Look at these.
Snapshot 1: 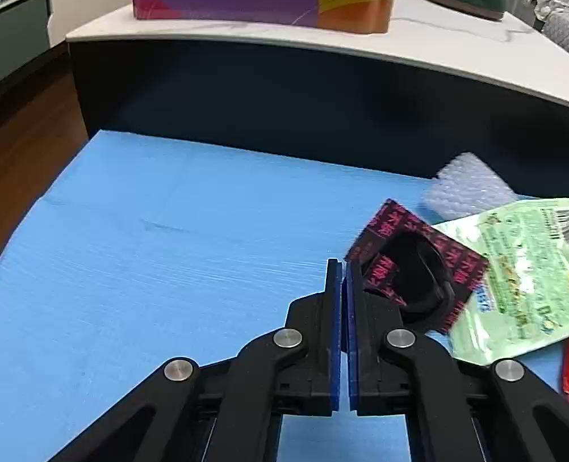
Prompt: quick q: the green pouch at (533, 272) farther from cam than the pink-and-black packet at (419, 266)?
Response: Yes.

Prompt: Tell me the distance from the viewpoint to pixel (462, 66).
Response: 20.5cm.

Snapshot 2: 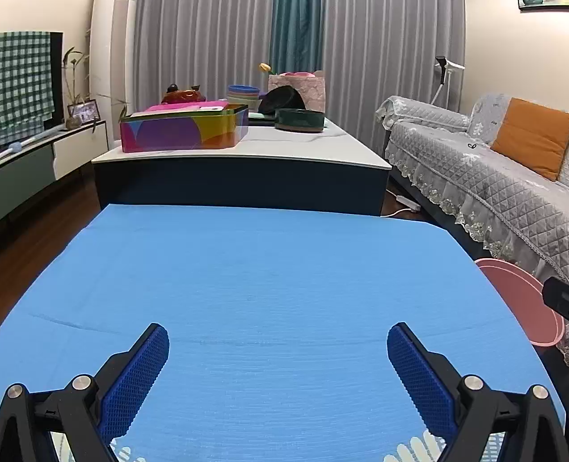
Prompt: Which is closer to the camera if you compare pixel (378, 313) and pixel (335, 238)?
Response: Pixel (378, 313).

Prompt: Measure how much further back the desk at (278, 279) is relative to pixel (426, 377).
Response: 26.0cm.

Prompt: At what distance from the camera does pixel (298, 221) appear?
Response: 46.4cm.

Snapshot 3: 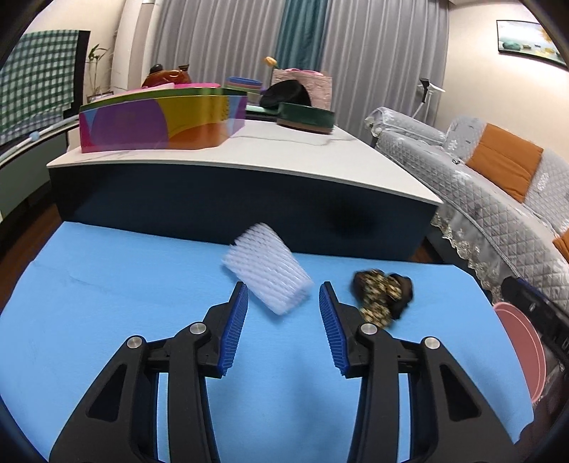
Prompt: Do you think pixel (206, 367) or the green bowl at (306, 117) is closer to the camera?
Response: Pixel (206, 367).

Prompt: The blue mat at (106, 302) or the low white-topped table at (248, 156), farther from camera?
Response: The low white-topped table.

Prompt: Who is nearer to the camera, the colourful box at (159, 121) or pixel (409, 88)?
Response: The colourful box at (159, 121).

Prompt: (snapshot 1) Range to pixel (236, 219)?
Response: 23.8cm.

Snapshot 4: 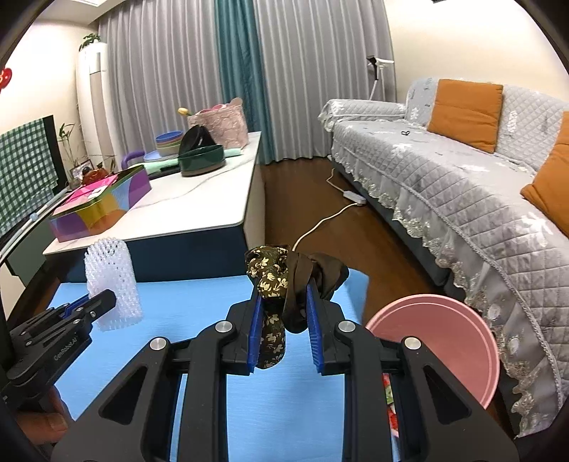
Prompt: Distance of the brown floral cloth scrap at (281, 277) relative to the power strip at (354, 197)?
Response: 117.0cm.

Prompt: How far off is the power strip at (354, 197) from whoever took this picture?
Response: 118.6cm.

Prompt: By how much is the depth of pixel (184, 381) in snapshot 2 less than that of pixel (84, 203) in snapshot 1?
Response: 4.3cm.

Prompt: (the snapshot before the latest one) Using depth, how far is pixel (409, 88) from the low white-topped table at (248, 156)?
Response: 229.4cm.

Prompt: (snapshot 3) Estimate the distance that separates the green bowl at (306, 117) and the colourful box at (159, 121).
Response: 33.9cm.

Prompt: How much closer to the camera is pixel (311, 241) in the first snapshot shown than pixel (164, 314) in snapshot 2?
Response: 3.7cm.

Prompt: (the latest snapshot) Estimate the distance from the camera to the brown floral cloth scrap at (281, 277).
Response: 11.0cm.

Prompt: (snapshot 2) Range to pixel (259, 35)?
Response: 178.6cm.

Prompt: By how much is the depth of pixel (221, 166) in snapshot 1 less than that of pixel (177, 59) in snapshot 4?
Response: 111.1cm.

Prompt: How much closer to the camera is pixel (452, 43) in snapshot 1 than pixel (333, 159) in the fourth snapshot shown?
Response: 137.4cm.

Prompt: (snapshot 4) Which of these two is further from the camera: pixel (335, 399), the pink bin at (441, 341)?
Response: The pink bin at (441, 341).

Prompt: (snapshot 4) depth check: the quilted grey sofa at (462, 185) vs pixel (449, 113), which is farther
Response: Pixel (449, 113).

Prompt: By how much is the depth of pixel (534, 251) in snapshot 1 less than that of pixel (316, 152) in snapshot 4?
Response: 188.3cm.

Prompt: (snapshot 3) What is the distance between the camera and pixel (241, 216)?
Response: 23.1cm.

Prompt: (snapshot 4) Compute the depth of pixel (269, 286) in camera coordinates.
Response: 10.6cm.

